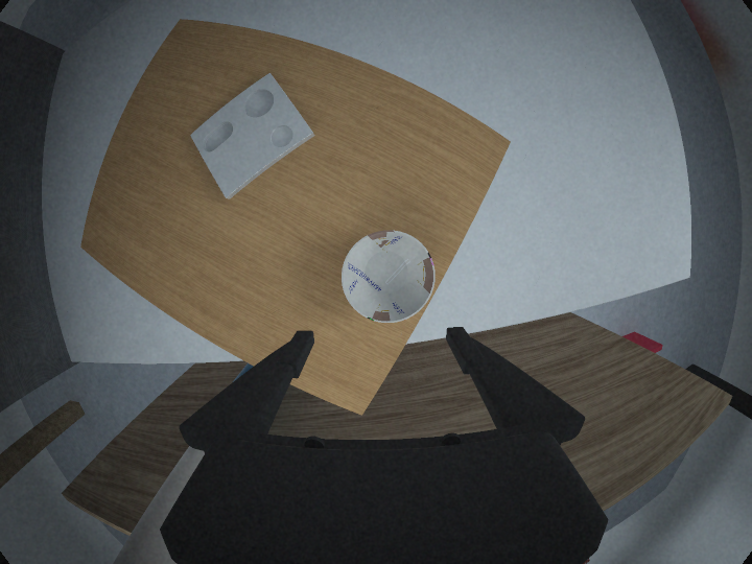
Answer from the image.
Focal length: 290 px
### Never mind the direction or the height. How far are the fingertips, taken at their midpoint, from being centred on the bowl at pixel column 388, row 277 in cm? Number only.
1.8

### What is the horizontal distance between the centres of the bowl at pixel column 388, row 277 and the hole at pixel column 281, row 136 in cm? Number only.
20.3

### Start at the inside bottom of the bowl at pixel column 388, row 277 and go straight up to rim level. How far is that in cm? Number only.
3.4

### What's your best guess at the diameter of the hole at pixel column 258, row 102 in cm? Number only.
4.0

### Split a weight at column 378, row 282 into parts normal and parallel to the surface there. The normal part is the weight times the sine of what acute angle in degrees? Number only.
90

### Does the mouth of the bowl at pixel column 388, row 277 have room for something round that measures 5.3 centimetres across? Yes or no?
Yes

